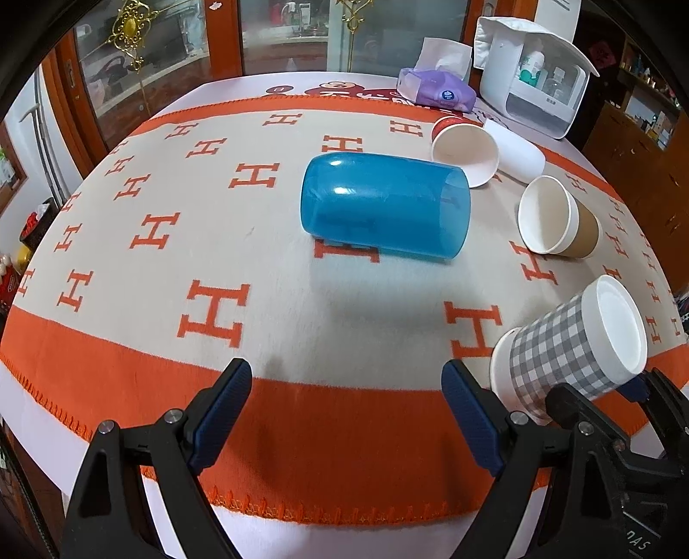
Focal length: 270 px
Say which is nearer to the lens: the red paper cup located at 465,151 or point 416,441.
Point 416,441
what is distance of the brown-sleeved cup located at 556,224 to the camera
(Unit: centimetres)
17.7 centimetres
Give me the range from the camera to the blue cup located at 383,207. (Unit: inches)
5.8 inches
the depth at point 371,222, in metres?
0.155 metres
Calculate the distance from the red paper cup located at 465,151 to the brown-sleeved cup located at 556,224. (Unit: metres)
0.115 metres
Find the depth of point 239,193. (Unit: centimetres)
21.7 centimetres
